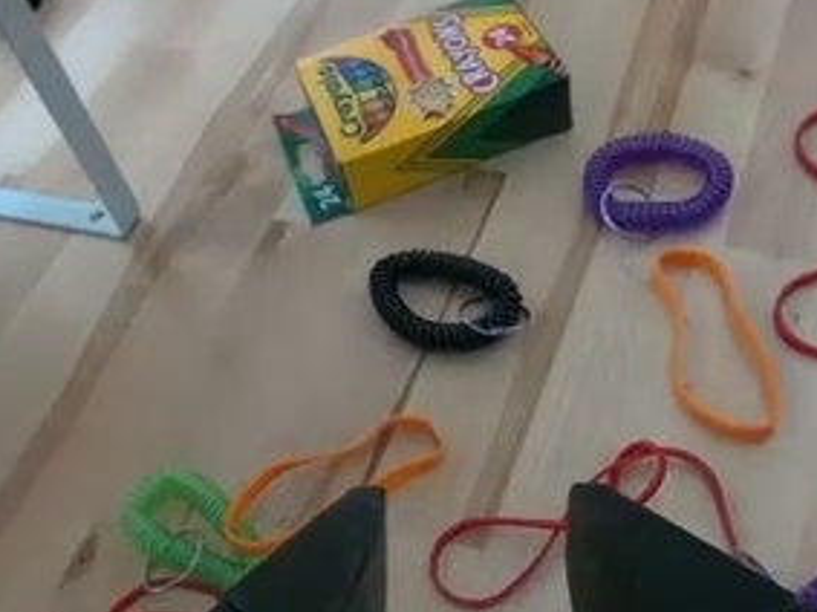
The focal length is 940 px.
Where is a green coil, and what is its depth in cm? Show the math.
Pixel: (171, 549)
Endpoints: (150, 564), (228, 499)
Span in the image = √((228 - 150)² + (564 - 499)²) = 102 px
Actual span ≈ 3.2 cm
Depth = focal length × actual span / span in the image = 940 × 3.2 / 102 = 29.5 cm
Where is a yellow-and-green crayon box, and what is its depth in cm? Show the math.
Pixel: (434, 90)
Endpoints: (285, 152), (551, 48)
Span in the image = √((551 - 285)² + (152 - 48)²) = 286 px
Actual span ≈ 12.1 cm
Depth = focal length × actual span / span in the image = 940 × 12.1 / 286 = 39.8 cm
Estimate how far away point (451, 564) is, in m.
0.29
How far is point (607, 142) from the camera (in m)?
0.37
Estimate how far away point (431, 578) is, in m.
0.28
